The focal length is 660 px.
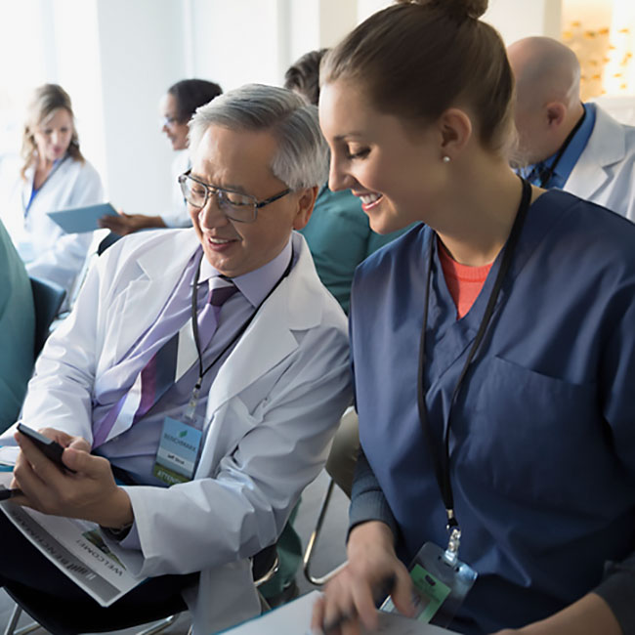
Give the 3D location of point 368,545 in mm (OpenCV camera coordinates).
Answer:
(81, 362, 1048)

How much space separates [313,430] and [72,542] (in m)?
0.48

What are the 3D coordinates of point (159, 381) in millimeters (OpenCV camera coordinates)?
(-332, 135, 1393)

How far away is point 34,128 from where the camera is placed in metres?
4.15

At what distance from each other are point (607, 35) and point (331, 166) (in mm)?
3700

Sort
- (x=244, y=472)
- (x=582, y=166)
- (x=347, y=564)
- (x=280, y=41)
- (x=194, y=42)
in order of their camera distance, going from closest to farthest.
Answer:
(x=347, y=564)
(x=244, y=472)
(x=582, y=166)
(x=280, y=41)
(x=194, y=42)

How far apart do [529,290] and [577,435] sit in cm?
22

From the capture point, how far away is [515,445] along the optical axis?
0.96 metres

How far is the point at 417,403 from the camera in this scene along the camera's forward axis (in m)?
1.05

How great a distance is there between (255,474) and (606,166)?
5.46 feet

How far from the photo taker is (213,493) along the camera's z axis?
1.21m

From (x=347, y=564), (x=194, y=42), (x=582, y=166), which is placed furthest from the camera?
(x=194, y=42)

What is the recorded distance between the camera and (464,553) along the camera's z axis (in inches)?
40.5

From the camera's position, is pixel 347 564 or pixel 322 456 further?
pixel 322 456

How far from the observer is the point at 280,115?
138 cm

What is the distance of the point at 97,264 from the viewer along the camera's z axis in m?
1.64

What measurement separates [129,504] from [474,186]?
2.57 ft

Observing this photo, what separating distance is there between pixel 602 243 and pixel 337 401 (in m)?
0.61

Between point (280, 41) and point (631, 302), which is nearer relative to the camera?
point (631, 302)

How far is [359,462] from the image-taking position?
1.25 m

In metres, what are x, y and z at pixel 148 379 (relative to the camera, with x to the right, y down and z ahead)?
(-0.36, 0.13, 1.40)

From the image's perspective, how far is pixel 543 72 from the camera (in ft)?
6.88

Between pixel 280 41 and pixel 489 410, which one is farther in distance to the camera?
pixel 280 41
